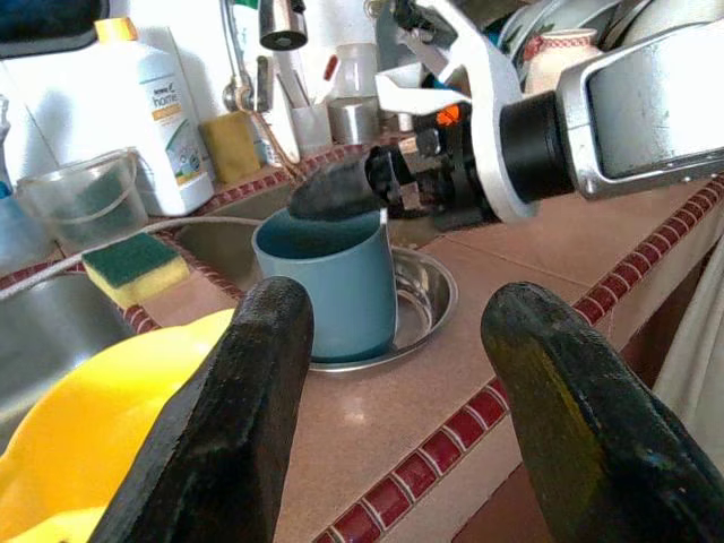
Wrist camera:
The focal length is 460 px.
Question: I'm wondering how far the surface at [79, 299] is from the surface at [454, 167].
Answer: 48.4 centimetres

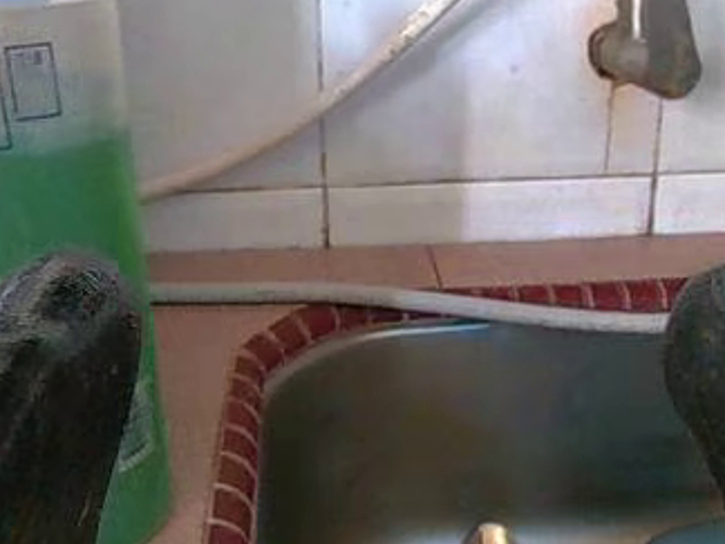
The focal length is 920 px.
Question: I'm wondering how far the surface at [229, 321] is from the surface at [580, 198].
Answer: 21.7 centimetres

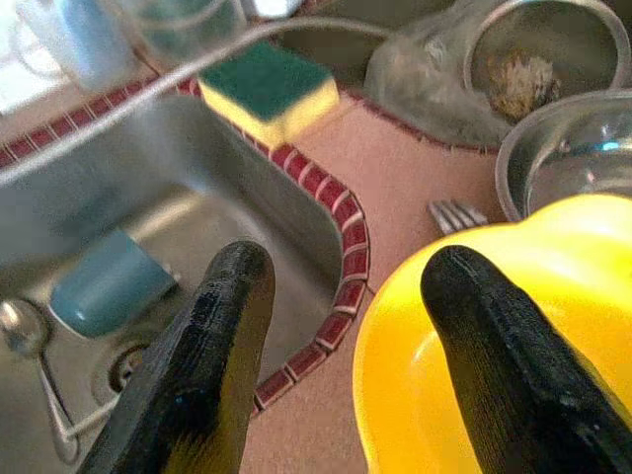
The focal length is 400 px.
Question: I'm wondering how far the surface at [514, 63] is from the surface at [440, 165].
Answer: 34.7 centimetres

